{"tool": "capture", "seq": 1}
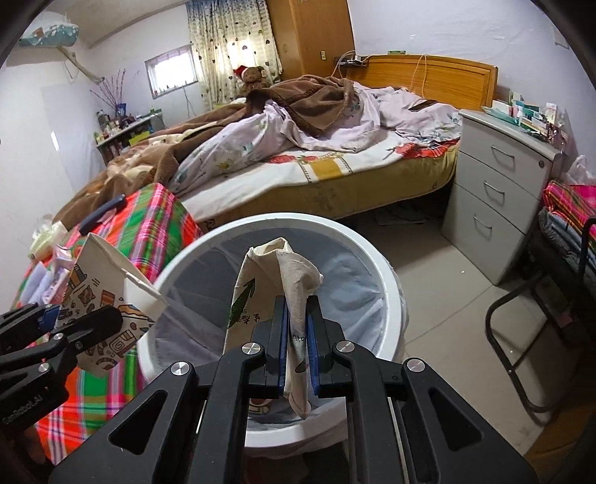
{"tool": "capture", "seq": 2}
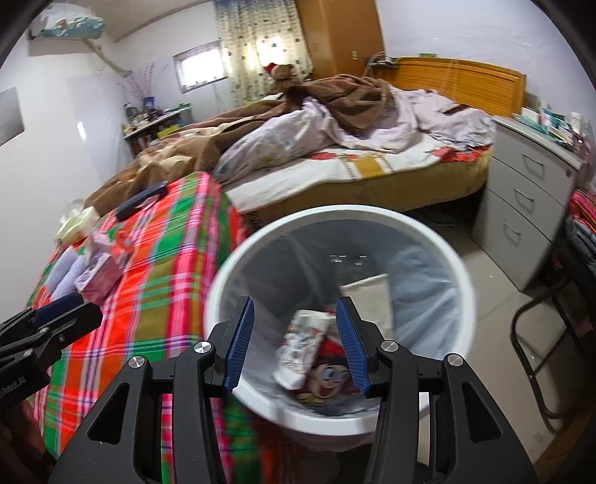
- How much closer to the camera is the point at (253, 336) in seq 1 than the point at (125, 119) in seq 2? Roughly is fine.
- 169 cm
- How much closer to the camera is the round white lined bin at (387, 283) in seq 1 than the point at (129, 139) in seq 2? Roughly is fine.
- 166 cm
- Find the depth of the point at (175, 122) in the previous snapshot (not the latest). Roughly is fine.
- 213 cm
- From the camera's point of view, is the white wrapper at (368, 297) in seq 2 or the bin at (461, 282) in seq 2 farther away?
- The white wrapper
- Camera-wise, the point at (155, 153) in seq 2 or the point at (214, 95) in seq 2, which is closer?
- The point at (155, 153) in seq 2
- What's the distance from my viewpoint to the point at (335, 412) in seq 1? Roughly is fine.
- 11 cm
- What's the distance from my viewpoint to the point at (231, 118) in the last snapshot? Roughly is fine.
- 133 cm
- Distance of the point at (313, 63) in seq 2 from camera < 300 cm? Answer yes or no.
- Yes
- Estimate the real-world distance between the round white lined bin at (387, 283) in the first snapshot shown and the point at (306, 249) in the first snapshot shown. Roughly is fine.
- 12 cm
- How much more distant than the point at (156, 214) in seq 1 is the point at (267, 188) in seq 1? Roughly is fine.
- 24 cm
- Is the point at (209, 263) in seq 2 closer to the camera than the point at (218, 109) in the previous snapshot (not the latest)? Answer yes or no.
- Yes
